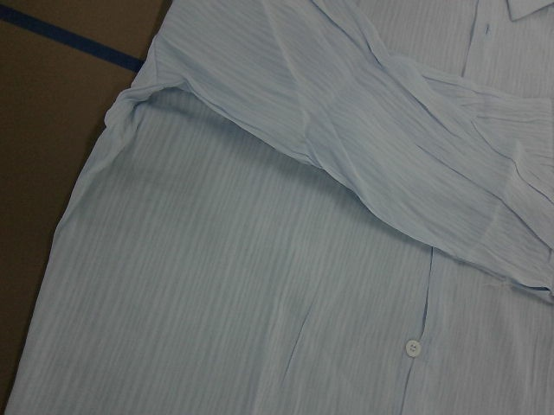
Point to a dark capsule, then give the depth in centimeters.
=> I can't tell, because I don't see any dark capsule.
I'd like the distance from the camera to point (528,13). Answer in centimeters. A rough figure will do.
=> 40 cm
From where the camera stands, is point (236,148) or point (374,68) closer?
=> point (236,148)
